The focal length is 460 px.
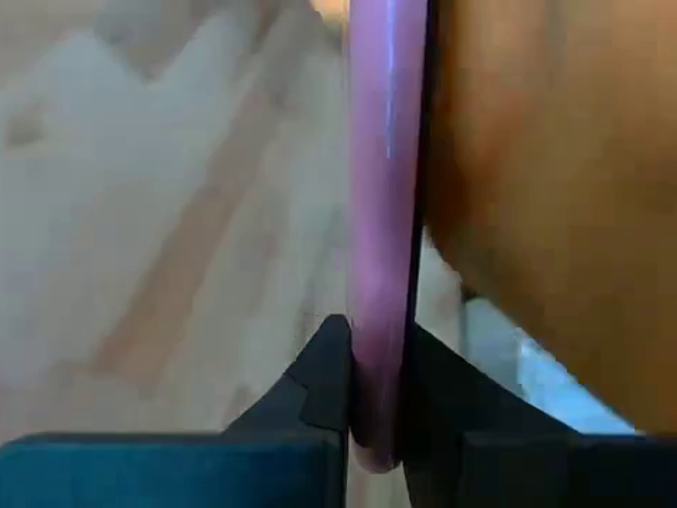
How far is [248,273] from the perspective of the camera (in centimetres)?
29.4

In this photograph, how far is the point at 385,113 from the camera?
63 millimetres

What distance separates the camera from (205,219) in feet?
0.911

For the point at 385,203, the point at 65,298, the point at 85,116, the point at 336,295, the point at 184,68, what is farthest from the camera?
the point at 336,295

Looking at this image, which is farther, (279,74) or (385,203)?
(279,74)

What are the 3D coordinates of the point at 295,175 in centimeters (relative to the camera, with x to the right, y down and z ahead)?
(-3.6, -6.5, 37.7)

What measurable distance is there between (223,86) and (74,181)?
15.6 cm

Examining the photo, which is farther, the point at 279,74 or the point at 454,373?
the point at 279,74

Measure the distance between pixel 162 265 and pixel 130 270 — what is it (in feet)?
0.064

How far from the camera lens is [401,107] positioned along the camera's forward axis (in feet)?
0.205

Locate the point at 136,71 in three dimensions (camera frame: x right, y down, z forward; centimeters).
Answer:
(-12.3, -11.1, 27.2)

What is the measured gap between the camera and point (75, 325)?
0.194 metres

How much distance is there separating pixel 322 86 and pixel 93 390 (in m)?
0.375

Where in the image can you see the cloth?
(601, 210)

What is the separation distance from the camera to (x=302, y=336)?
0.317 m

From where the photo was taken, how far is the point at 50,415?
174 millimetres

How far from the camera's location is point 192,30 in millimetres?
329

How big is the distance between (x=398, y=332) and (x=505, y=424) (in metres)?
0.023
